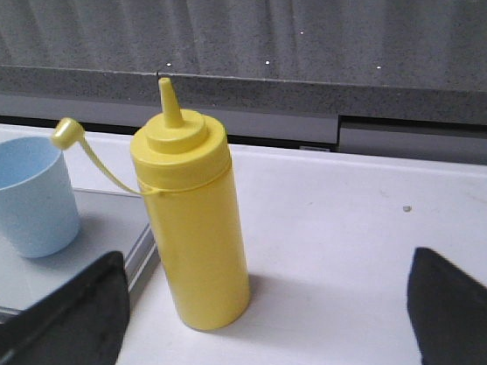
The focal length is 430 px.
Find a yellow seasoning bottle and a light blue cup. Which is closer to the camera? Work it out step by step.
Yellow seasoning bottle: at (181, 158), depth ≈ 25.2 cm
Light blue cup: at (34, 211), depth ≈ 33.4 cm
Comparison: 25.2 < 33.4
Closer to the camera: yellow seasoning bottle
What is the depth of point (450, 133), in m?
0.505
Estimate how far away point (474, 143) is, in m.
0.498
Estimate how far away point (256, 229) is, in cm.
43.4
